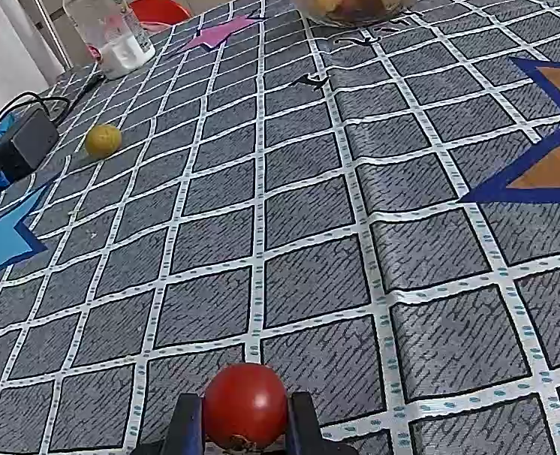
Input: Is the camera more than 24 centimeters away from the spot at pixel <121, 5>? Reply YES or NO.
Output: YES
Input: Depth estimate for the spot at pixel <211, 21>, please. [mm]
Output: approximately 549 millimeters
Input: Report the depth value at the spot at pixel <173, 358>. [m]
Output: approximately 0.156 meters
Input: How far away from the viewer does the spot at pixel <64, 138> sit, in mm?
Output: approximately 421 millimeters
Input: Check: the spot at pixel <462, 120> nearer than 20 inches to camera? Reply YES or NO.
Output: YES
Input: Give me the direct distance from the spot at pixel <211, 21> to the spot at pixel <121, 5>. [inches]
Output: approximately 4.8 inches
